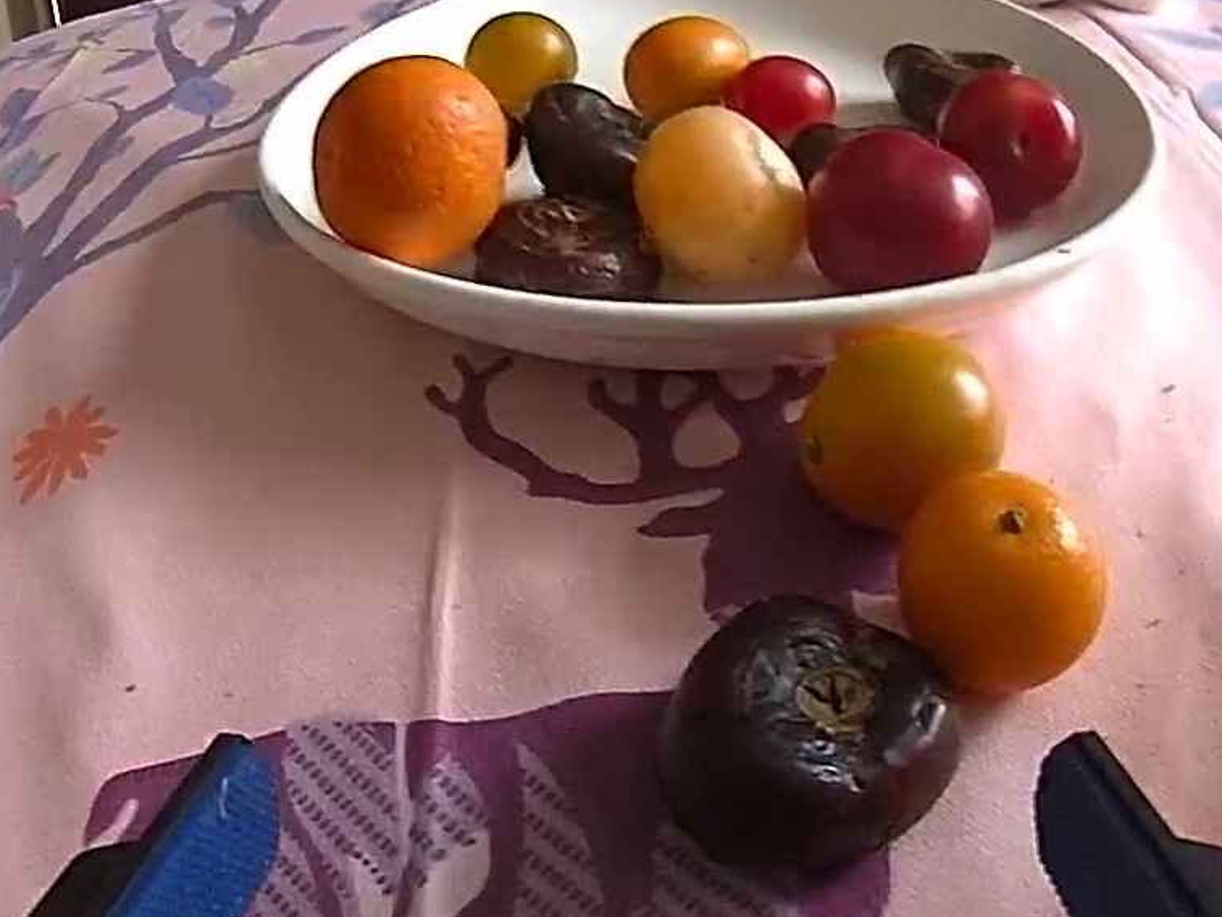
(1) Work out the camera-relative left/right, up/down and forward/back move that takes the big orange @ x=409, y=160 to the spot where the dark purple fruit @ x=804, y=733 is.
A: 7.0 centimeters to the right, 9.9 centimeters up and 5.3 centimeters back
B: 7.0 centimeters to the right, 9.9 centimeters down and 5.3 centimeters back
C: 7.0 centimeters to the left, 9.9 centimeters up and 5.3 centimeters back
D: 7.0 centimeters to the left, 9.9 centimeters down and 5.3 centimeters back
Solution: B
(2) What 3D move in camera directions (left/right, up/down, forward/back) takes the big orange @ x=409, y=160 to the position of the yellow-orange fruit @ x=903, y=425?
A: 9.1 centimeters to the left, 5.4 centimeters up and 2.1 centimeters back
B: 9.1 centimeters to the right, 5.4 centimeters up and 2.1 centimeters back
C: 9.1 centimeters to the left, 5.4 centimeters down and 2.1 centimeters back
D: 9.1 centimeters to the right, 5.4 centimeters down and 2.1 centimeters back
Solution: D
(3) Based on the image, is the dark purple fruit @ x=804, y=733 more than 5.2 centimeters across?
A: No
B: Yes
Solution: A
